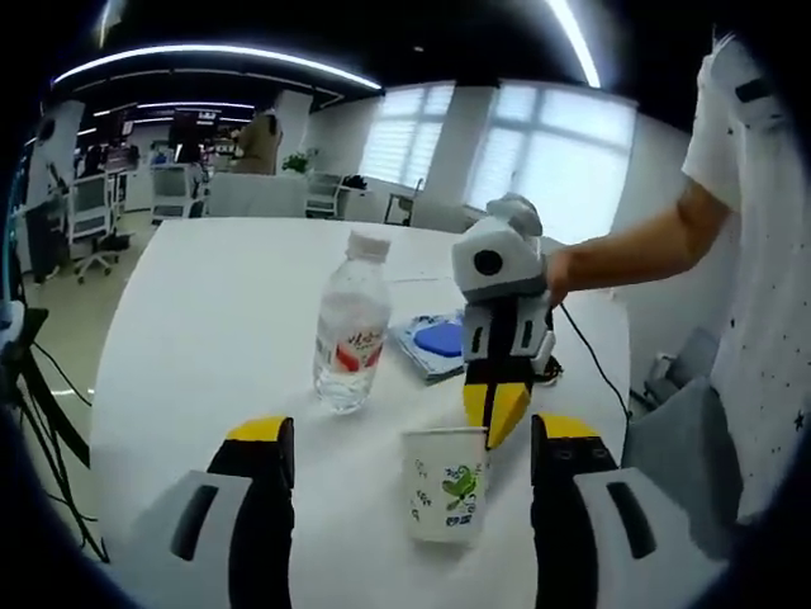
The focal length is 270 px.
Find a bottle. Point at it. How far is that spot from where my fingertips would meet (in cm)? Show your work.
Where the fingertips would meet: pixel (407, 404), depth ≈ 12.4 cm
Bottle: pixel (350, 329), depth ≈ 20.3 cm
Forward = object depth - fingertip depth = 20.3 - 12.4 = 7.9 cm
Right of the fingertips ≈ -4.6 cm
Down from the fingertips ≈ -2.9 cm
Straight-line distance = √(forward² + right² + down²) = √(7.9² + (-4.6)² + (-2.9)²) = 9.6 cm
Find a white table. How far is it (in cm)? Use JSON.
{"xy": [214, 317], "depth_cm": 30.5}
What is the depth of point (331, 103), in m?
4.743
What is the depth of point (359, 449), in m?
0.214
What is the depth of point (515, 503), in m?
0.187
